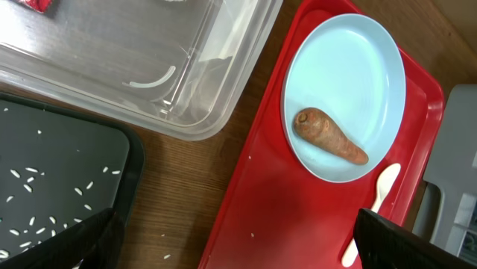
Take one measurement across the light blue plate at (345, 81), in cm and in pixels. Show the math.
True size ≈ 18.7 cm
Opposite edges: (343, 15), (343, 181)
Size in the image = 181 - 15 = 166 px
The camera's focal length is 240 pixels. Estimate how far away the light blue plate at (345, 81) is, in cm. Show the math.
Depth = focal length · true size / size in the image = 240 · 18.7 / 166 = 27.0 cm
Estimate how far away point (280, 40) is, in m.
0.248
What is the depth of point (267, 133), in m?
0.253
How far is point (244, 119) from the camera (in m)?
0.243
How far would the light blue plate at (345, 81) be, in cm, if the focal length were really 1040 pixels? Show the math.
Depth = focal length · true size / size in the image = 1040 · 18.7 / 166 = 117.2 cm
